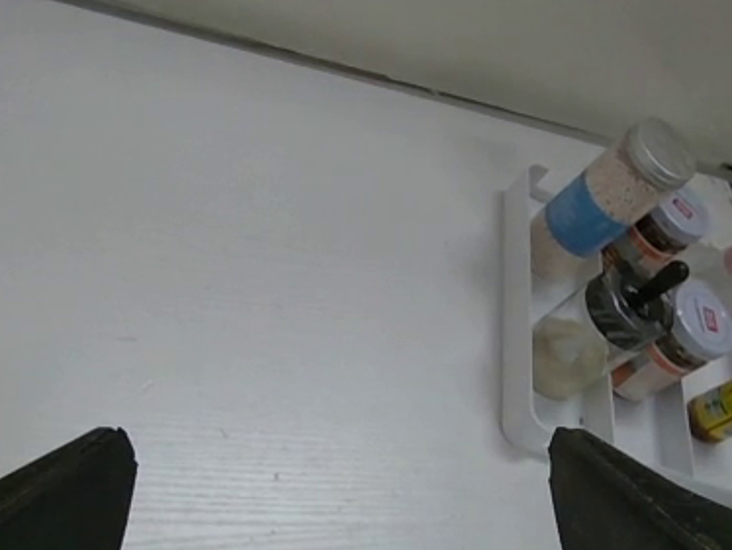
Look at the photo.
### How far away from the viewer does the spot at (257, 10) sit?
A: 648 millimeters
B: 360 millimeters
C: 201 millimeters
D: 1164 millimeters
A: 648 millimeters

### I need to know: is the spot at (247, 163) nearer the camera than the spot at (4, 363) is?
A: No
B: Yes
A: No

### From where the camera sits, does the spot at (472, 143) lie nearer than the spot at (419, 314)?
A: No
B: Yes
A: No

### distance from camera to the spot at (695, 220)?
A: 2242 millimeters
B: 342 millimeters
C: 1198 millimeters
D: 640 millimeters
D: 640 millimeters

